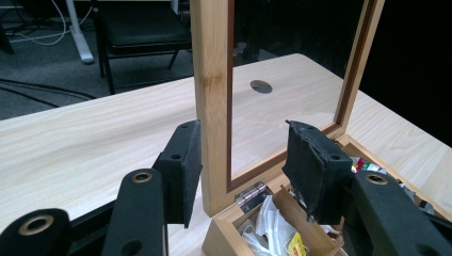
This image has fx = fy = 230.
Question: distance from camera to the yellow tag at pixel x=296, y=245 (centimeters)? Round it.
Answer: 20cm

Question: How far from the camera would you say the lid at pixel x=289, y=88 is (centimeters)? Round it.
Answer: 21cm

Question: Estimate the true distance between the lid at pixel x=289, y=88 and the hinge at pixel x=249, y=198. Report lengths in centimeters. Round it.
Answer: 11cm

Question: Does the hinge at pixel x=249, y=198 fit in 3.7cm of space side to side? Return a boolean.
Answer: True

